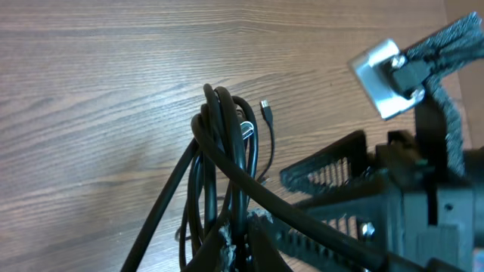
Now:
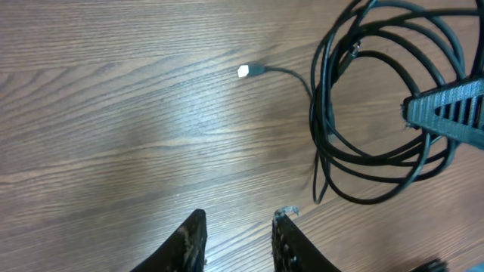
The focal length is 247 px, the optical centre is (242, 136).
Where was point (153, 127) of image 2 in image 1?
[95, 162]
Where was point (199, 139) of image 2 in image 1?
[144, 173]
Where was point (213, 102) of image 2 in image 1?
[160, 135]
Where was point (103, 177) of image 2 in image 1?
[33, 218]
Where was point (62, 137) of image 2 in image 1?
out of view
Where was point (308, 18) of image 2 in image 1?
[255, 55]
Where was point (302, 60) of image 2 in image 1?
[251, 93]
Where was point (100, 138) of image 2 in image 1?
[32, 176]
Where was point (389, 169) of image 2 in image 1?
hidden
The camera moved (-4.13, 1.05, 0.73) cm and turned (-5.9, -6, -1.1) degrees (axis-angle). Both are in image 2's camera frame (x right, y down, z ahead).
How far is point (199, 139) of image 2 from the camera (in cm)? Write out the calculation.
Same point in image 1: (144, 173)
Lens distortion: small
With the camera's turn undone = (144, 173) rotated by (5.9, 6, 1.1) degrees = (173, 145)
Parallax in x = 173 − 199 = -26 px
Pixels from centre = 173 − 242 = -69 px
Depth = (focal length × move right − pixels from centre × move ahead) / parallax = (247 × (-4.13) − (-69) × 0.73) / (-26) = (-1020.11 − (-50.37)) / (-26) = -969.74 / (-26) = 37.3 cm
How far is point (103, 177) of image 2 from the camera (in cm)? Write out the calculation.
Same point in image 1: (33, 218)
Lens distortion: small
With the camera's turn undone = (33, 218) rotated by (5.9, 6, 1.1) degrees = (77, 182)
Parallax in x = 77 − 103 = -26 px
Pixels from centre = 77 − 242 = -165 px
Depth = (focal length × move right − pixels from centre × move ahead) / parallax = (247 × (-4.13) − (-165) × 0.73) / (-26) = (-1020.11 − (-120.45)) / (-26) = -899.66 / (-26) = 34.6 cm
